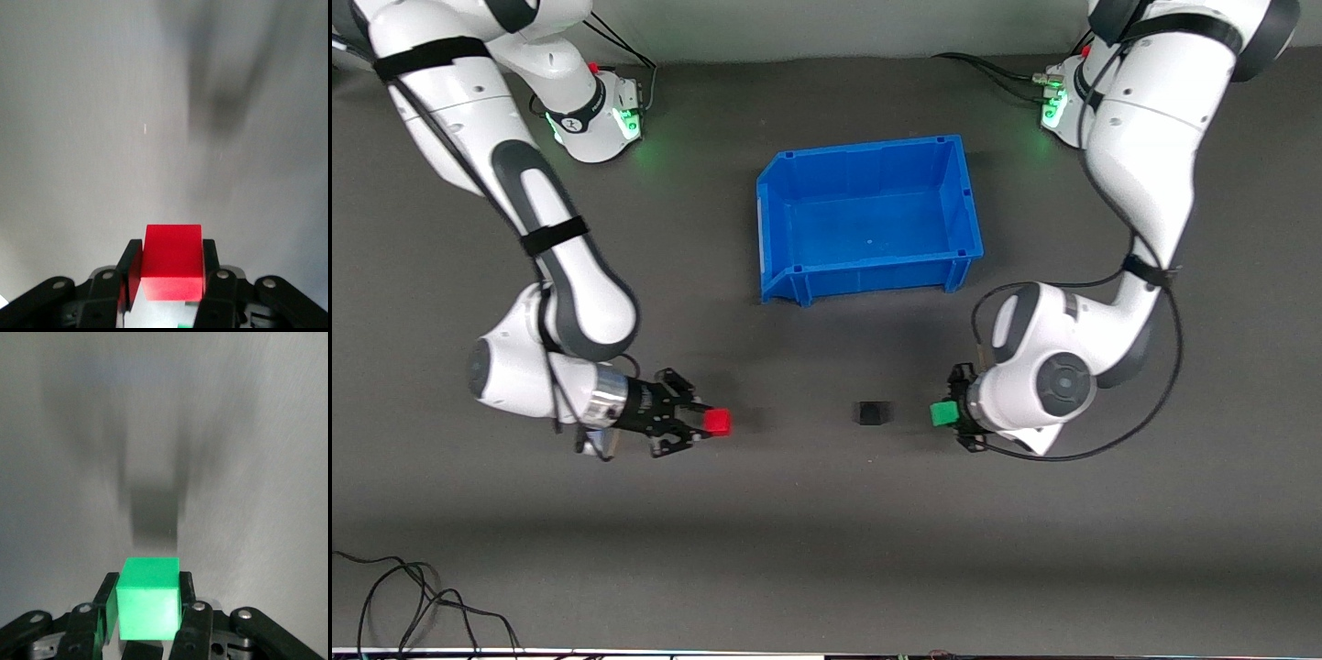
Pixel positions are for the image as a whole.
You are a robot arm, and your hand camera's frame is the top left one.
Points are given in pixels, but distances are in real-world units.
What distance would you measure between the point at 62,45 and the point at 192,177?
15.0cm

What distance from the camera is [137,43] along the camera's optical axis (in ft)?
0.586

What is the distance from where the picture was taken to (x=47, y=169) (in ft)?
0.894

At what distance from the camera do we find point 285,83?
18.0cm

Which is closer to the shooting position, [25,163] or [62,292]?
[62,292]

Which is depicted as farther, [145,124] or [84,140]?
[84,140]

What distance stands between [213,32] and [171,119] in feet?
0.236

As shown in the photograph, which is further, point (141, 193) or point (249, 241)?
point (249, 241)

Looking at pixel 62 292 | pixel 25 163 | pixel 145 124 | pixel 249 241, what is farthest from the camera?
pixel 249 241

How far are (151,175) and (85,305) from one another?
168mm

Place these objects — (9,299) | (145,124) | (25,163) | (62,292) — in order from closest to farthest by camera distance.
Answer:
(62,292) → (145,124) → (25,163) → (9,299)

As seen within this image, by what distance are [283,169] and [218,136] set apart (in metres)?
0.069

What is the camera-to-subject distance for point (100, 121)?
0.737 feet

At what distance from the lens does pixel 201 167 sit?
24.2 cm

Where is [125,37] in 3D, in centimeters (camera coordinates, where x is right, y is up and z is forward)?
(-2.5, 8.4, 17.7)

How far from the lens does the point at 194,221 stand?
11.58 inches

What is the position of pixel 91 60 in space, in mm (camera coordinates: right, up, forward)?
(-51, 74, 191)

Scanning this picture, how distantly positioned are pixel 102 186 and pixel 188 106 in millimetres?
129

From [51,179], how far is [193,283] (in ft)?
0.649

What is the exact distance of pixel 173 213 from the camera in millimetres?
290

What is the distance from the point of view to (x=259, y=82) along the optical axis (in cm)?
18.3

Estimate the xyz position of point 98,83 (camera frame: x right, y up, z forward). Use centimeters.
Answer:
(-4.9, 6.1, 20.2)

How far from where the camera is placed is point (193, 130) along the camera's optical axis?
21.7cm
